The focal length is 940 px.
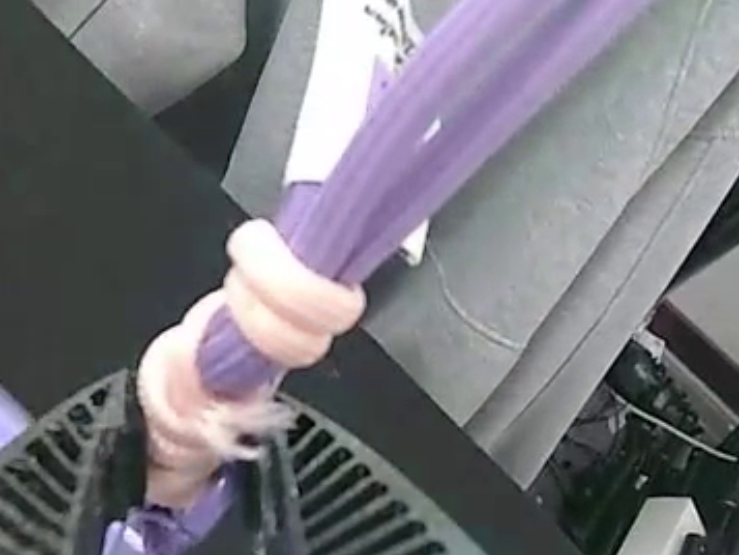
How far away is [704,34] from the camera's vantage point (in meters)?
0.586

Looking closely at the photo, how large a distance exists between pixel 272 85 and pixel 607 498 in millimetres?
1052

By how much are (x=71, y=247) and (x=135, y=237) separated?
0.038 metres

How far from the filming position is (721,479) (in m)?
1.525

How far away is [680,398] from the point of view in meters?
1.692

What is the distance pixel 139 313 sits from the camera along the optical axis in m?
0.478

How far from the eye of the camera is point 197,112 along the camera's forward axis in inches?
28.07

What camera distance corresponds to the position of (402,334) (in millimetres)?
742

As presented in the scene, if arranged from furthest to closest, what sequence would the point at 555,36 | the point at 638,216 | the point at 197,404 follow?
1. the point at 638,216
2. the point at 197,404
3. the point at 555,36

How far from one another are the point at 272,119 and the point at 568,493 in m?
1.042

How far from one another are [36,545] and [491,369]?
0.657 m

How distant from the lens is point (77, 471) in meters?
0.107

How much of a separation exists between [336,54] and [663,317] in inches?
70.27

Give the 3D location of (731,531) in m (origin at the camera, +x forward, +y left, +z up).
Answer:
(1.409, -0.503, -0.356)

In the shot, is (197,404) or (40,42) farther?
(40,42)

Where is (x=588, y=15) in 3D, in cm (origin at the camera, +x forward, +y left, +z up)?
(9.2, -2.1, 2.5)

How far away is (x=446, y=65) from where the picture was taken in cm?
9.5

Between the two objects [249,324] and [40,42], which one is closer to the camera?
[249,324]

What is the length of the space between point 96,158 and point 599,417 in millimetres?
1280

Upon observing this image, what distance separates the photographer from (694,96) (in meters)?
0.613

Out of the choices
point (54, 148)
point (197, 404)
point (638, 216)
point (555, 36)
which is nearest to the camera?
point (555, 36)

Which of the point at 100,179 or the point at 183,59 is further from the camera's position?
the point at 183,59

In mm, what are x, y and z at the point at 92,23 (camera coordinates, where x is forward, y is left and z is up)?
(677, 207, 190)
